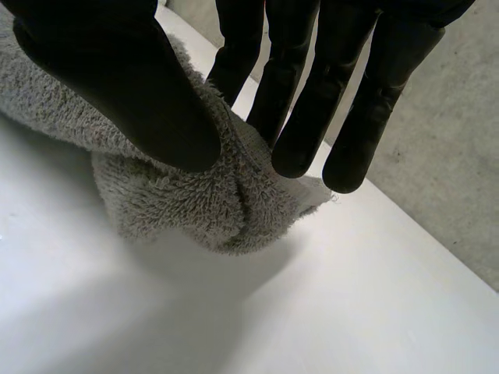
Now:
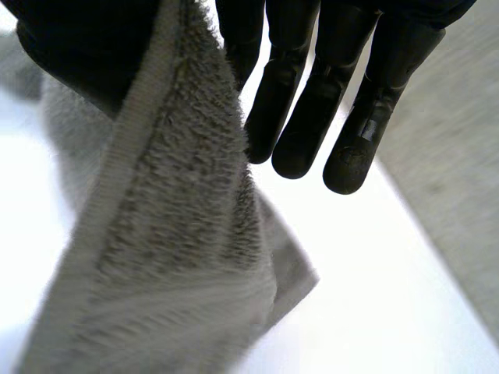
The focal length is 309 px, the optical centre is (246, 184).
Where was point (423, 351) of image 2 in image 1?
[459, 326]
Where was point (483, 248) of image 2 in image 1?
[459, 202]
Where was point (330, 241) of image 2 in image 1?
[317, 222]
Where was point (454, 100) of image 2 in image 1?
hidden
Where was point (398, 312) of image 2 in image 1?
[415, 287]
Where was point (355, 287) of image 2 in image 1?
[363, 268]
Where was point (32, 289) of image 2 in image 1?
out of view
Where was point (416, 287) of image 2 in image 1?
[418, 258]
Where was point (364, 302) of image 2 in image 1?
[380, 283]
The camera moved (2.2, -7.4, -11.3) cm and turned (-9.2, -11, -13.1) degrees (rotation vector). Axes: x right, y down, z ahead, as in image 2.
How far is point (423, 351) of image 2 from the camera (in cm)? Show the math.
In image 1: (459, 326)
Lens distortion: small
With the camera's turn undone = (459, 326) rotated by (9.2, 11, 13.1) degrees = (501, 340)
Parallax in x = 501 - 423 = 78 px
Pixels from centre = 501 - 246 = 255 px
Depth = (focal length * move right - pixels from centre * move ahead) / parallax = (309 * 2.2 - 255 * (-11.3)) / 78 = (679.8 - (-2881.5)) / 78 = 3561.3 / 78 = 45.7 cm
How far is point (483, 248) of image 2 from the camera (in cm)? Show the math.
In image 1: (459, 202)
Lens distortion: small
With the camera's turn undone = (459, 202) rotated by (9.2, 11, 13.1) degrees = (552, 215)
Parallax in x = 552 - 483 = 69 px
Pixels from centre = 552 - 246 = 306 px
Depth = (focal length * move right - pixels from centre * move ahead) / parallax = (309 * 2.2 - 306 * (-11.3)) / 69 = (679.8 - (-3457.8)) / 69 = 4137.6 / 69 = 60.0 cm
